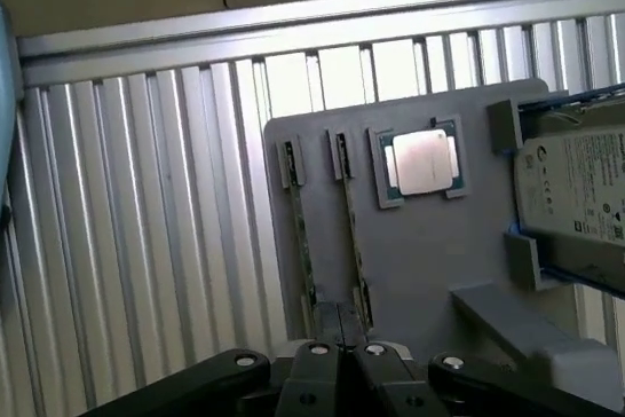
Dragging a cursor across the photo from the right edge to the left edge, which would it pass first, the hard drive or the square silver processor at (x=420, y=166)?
the hard drive
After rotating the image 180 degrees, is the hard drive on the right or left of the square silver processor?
left
